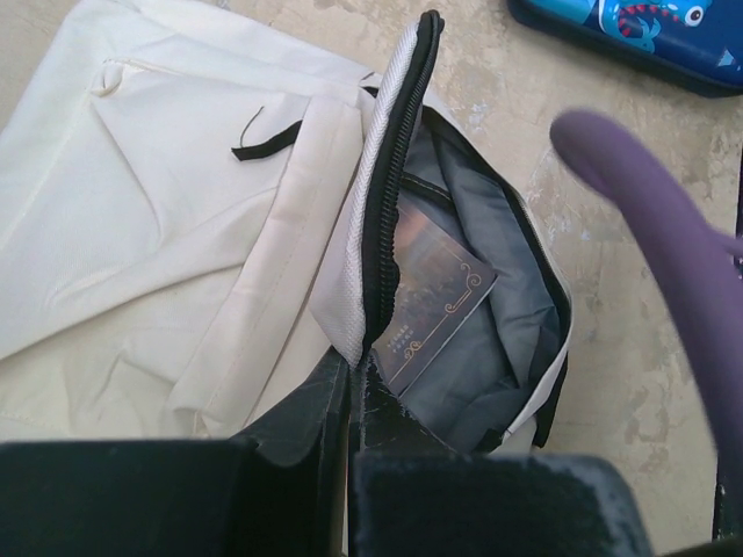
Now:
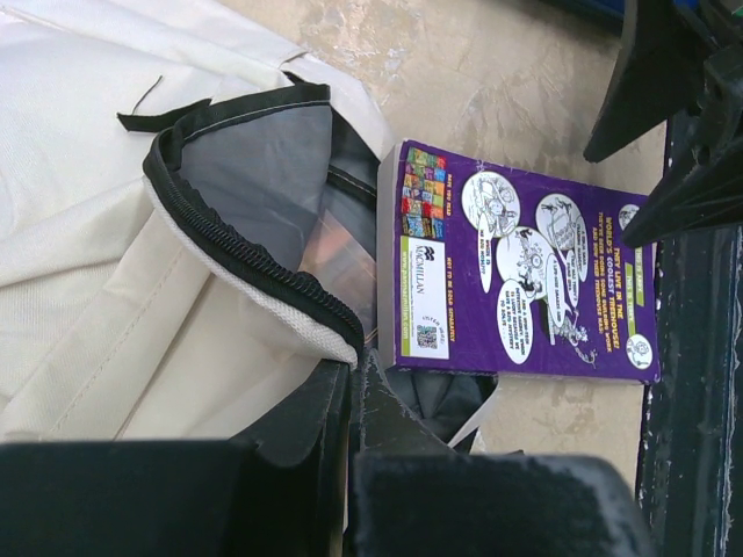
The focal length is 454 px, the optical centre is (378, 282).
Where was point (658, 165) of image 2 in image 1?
[732, 213]
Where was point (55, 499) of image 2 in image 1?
on the gripper
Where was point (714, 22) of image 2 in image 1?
out of view
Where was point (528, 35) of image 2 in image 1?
[602, 91]
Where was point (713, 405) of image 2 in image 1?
out of view
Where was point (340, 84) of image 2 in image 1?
hidden
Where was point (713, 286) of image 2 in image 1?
out of view
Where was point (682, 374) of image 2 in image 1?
out of view
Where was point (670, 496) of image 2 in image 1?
out of view
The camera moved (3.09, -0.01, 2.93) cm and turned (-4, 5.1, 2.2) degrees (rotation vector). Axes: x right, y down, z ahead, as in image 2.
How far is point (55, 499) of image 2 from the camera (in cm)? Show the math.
In image 1: it moves with the camera, so can't triangulate
Depth ≈ 3.1 cm
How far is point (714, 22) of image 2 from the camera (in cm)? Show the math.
In image 1: out of view, so can't triangulate
Depth ≈ 18.2 cm
